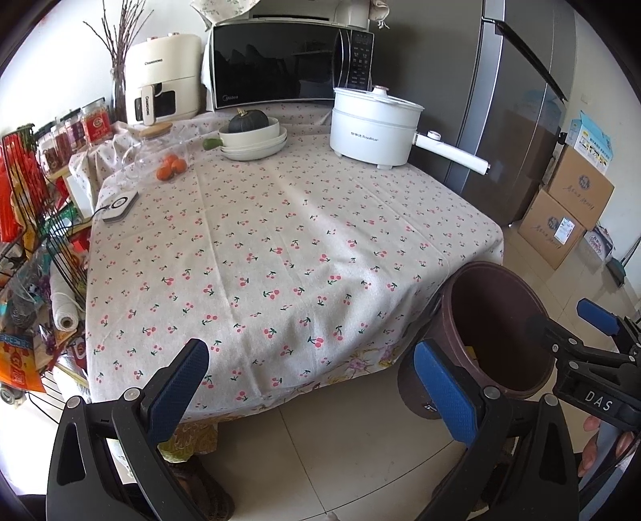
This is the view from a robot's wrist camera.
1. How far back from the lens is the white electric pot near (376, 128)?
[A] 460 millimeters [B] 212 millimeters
A
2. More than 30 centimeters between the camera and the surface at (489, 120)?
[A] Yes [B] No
A
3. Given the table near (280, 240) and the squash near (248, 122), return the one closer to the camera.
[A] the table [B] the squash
A
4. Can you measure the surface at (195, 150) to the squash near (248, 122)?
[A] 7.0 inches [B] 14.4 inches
A
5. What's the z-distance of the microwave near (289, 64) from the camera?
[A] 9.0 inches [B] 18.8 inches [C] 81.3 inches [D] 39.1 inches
B
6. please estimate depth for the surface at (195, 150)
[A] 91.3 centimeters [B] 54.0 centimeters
B
